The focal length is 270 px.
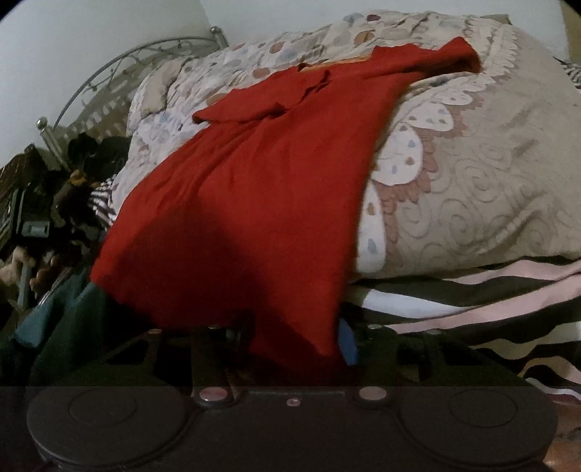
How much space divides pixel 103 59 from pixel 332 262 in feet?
6.384

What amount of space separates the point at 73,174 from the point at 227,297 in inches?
56.43

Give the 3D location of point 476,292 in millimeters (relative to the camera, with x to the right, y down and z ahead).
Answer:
(100, 24, 123)

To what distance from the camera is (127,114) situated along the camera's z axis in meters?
1.320

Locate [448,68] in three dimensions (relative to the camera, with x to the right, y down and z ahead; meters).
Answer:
(0.192, -0.225, 0.240)

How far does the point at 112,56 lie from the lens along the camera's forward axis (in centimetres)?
109.1

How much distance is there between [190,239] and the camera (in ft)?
0.646

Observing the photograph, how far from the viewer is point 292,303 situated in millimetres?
152

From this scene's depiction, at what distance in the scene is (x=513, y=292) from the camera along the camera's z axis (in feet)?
0.357

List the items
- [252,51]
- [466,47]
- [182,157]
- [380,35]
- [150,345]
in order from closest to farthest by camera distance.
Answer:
[150,345] → [466,47] → [182,157] → [380,35] → [252,51]

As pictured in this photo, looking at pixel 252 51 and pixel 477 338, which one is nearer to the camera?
pixel 477 338

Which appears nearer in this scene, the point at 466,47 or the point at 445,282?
the point at 445,282

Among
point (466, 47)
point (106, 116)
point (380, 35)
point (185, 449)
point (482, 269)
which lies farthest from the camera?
point (106, 116)

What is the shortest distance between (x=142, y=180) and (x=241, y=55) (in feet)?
2.428

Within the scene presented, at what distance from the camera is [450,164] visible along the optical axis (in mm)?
123

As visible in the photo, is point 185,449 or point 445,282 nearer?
point 185,449

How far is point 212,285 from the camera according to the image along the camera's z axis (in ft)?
0.600

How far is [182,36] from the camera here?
1.401 metres

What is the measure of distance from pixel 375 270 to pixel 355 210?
3.3 cm

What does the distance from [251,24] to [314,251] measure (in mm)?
2115

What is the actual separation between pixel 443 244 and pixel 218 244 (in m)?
0.138

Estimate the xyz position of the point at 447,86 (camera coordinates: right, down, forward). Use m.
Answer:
(0.152, -0.162, 0.202)

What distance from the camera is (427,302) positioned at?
0.455 feet
